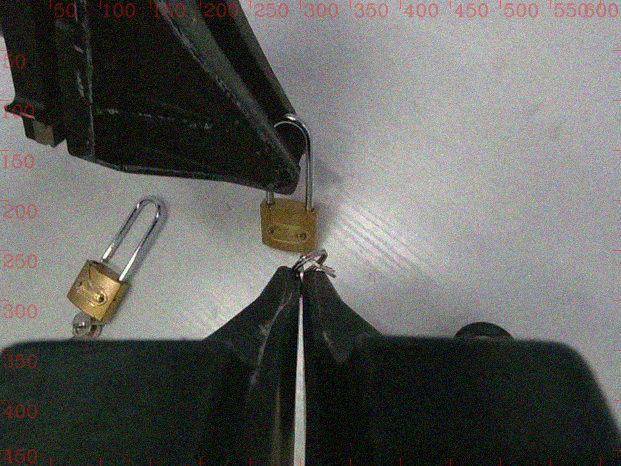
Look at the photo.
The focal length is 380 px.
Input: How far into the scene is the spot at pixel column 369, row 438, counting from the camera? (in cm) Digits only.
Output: 2.9
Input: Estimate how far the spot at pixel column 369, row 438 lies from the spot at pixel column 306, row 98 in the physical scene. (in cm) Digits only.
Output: 21.8
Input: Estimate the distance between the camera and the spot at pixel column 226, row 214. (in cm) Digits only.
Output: 22.6
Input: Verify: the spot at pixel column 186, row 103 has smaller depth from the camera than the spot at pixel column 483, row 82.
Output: Yep.
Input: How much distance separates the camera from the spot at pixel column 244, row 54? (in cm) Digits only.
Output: 15.6
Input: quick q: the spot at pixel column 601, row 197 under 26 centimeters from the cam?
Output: Yep.
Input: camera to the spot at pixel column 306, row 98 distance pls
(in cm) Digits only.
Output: 22.5
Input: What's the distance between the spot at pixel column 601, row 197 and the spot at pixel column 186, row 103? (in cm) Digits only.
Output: 19.5
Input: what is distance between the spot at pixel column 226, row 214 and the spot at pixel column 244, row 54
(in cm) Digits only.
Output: 9.6
